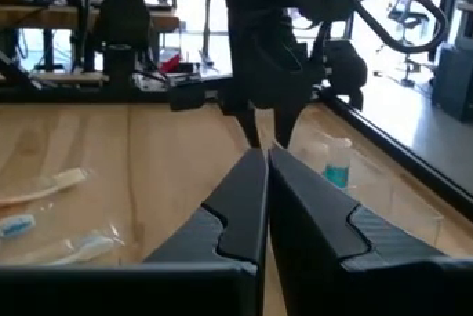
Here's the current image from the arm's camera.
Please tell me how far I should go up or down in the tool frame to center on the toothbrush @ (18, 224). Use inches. Down by 7.6 inches
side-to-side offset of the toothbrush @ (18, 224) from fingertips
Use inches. Left by 7.9 inches
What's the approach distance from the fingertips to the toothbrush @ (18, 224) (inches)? 9.2 inches
